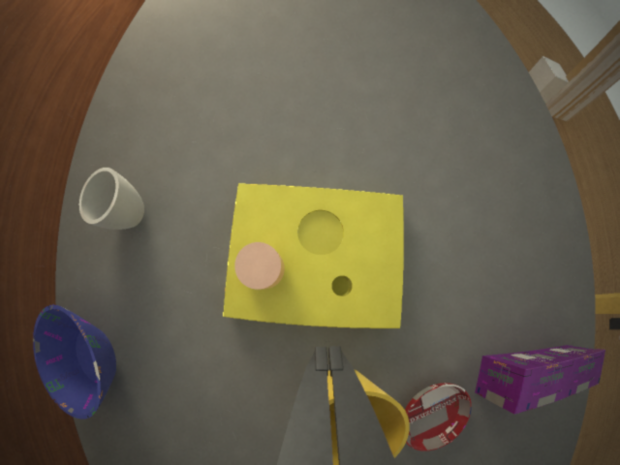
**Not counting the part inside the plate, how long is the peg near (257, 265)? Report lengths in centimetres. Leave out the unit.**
3.1

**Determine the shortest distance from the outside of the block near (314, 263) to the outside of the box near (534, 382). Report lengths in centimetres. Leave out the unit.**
12.4

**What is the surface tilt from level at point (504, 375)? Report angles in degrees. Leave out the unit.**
90

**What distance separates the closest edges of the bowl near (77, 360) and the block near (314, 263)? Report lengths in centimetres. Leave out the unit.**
14.5

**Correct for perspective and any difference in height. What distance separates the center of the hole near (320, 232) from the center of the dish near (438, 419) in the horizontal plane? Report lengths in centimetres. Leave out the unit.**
23.4

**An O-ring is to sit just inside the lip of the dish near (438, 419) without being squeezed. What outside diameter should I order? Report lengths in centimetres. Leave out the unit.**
8.0

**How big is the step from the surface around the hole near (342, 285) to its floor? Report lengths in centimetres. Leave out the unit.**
2.0

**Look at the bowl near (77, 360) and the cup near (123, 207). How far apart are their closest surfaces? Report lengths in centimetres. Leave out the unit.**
9.6

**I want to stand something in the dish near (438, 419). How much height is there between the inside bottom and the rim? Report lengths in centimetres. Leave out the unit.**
1.6

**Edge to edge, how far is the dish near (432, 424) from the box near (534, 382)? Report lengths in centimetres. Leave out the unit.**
1.7

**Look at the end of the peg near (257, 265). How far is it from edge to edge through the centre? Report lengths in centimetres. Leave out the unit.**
3.7

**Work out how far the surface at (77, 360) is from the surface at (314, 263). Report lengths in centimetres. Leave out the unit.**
33.9

